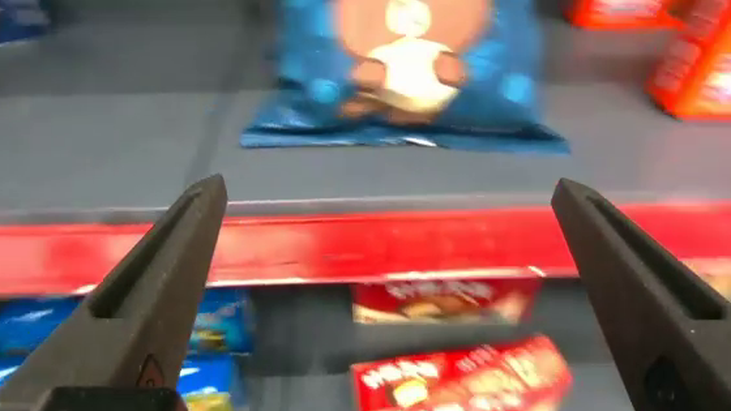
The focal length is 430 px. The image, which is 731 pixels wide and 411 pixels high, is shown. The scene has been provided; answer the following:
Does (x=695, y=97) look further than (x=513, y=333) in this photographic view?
No

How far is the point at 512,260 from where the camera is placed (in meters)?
0.254

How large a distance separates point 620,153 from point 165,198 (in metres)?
0.287

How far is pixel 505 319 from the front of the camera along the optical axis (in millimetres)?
645

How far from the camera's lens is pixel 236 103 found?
0.327 metres

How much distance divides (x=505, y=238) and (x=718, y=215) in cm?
12.5

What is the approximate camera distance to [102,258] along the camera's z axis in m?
0.242

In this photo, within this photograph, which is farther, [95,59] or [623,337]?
[95,59]

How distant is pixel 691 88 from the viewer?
291mm

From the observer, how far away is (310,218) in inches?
9.45

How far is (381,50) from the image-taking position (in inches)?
9.56

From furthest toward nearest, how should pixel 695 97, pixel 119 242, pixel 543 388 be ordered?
pixel 543 388 > pixel 695 97 > pixel 119 242

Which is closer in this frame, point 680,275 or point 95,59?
point 680,275

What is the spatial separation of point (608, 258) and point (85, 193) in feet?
0.880

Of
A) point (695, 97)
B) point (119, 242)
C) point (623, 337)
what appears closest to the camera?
point (623, 337)

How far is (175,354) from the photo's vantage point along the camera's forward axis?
8.9 cm

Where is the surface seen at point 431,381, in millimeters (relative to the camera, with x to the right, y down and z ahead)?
(73, 196, 477)

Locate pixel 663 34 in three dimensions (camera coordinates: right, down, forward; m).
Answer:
(0.300, -0.172, 0.427)

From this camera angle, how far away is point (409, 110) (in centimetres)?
26.7

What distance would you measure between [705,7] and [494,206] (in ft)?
0.642

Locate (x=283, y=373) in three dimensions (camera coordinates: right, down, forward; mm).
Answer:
(-110, 227, 577)

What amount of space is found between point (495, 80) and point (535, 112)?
0.043 metres

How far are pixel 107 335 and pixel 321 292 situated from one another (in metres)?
0.604
